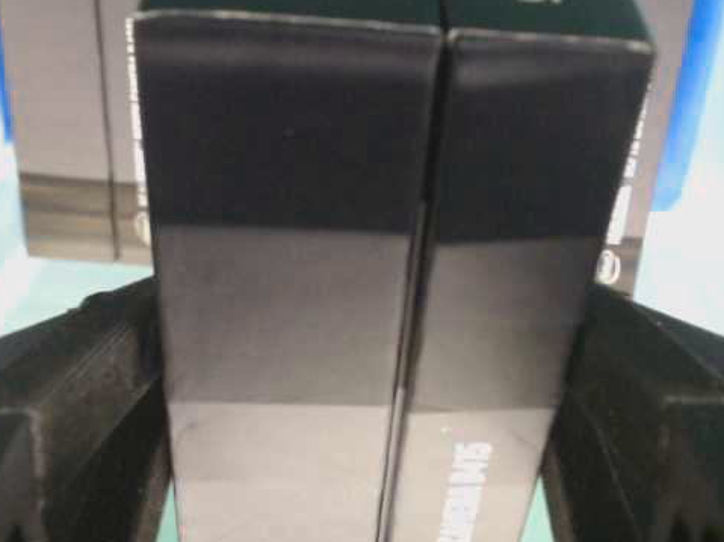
What is the direct line distance between point [712, 387] and point [188, 393]?
A: 6.6 cm B: 12.1 cm
A
Need depth of point [188, 393] from the camera.
A: 12.8 cm B: 6.4 cm
A
Point [541, 343]: less than 20 cm from camera?
A: Yes B: No
A
I need to know: is point [15, 254] nearer the camera than point [534, 307] is?
A: Yes B: No
B
Which is nearer to the camera, would you say: point [14, 58] or point [712, 387]?
A: point [712, 387] B: point [14, 58]
A
